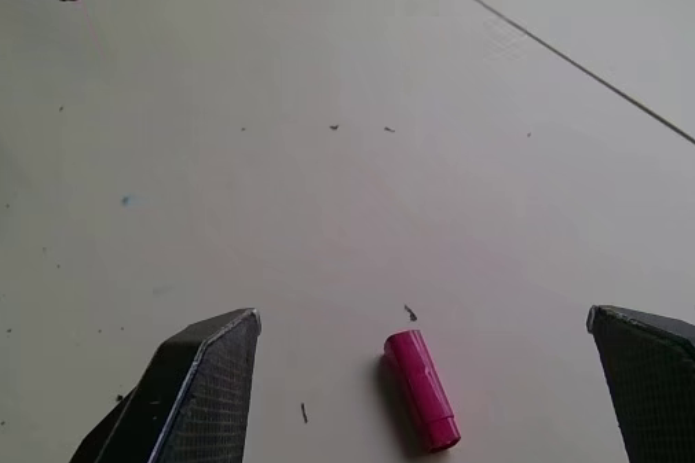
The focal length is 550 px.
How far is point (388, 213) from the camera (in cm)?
19.1
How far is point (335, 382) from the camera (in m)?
0.153
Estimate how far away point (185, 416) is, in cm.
6.6
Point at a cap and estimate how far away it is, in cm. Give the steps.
Location: (420, 390)
Edges: (399, 333), (444, 448)
Size in pixels = sqrt((444 - 399)^2 + (448 - 333)^2) = 123 px
True size ≈ 3.3 cm
Distance from the camera = focal length * true size / size in pixels = 550 * 3.3 / 123 = 14.8 cm
